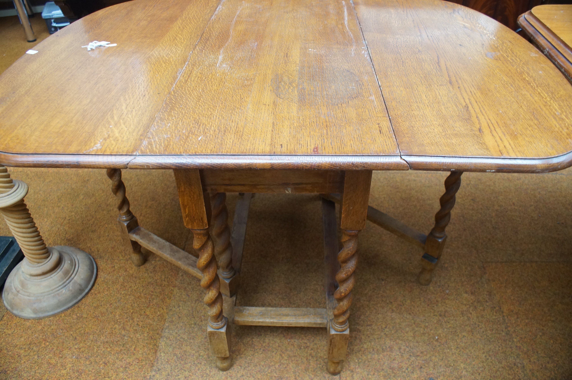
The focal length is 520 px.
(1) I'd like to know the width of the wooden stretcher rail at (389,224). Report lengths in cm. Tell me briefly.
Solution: The wooden stretcher rail at (389,224) is roughly 4.3 centimeters across.
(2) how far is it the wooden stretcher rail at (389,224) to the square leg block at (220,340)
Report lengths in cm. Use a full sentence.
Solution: The distance from the wooden stretcher rail at (389,224) to the square leg block at (220,340) is 65.5 centimeters.
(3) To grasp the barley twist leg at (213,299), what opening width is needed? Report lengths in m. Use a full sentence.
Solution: The width across the barley twist leg at (213,299) works out to 0.048 meters.
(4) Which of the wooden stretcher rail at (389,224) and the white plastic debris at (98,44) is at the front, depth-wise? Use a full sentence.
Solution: Weighing the wooden stretcher rail at (389,224) against the white plastic debris at (98,44) for camera distance, the nearer is the white plastic debris.
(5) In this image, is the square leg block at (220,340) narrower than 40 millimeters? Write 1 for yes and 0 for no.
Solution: 0
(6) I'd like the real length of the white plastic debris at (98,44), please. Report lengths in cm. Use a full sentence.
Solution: Measured end to end, the white plastic debris at (98,44) is approximately 9.4 centimeters.
